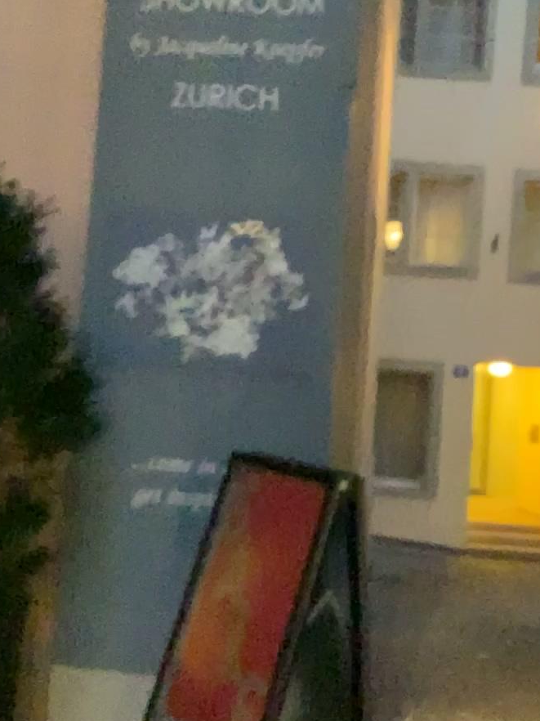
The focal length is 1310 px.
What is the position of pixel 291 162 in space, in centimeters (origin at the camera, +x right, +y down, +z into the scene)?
(7, -63, 417)

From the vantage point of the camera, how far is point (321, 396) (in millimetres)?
4132

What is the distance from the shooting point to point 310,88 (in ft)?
13.7

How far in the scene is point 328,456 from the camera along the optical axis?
13.4 ft

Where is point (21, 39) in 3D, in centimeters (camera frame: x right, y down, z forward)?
(-84, -108, 444)

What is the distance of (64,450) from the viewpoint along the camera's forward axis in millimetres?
3957

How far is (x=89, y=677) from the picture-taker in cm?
416

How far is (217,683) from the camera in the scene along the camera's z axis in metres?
3.25

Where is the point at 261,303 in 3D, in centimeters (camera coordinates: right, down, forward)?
(-3, -18, 417)

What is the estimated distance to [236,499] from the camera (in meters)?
3.46

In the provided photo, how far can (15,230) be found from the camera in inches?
149

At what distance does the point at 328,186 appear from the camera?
4140mm
